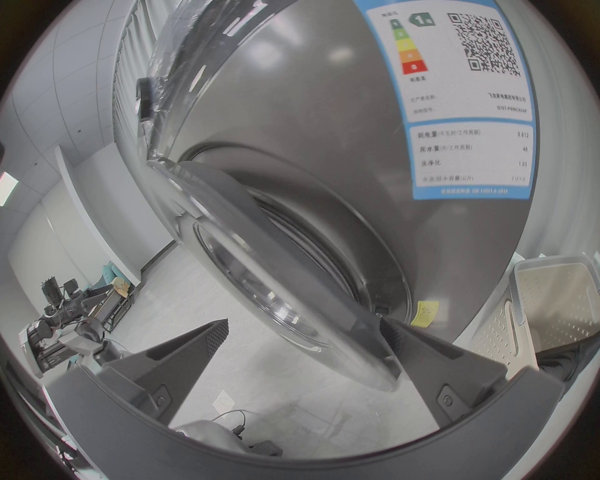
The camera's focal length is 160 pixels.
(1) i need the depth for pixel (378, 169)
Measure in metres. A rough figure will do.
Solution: Somewhere near 0.07 metres.
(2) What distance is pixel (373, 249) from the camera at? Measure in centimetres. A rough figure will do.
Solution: I'd say 11 centimetres.
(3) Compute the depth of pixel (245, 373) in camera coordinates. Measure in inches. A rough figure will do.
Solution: Roughly 22 inches from the viewpoint.
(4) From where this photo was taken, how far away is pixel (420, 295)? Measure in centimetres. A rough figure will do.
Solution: About 11 centimetres.
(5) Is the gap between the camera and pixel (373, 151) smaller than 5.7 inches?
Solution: Yes.
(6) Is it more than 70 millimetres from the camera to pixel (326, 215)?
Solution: Yes.
